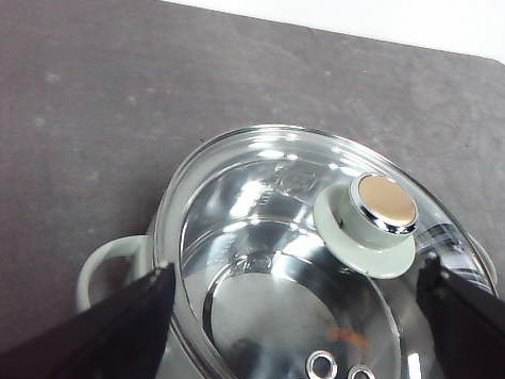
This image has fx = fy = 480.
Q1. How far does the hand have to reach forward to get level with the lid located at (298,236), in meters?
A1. That'd be 0.245 meters.

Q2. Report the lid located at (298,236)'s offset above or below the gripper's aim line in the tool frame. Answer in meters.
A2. It's 0.114 meters down.

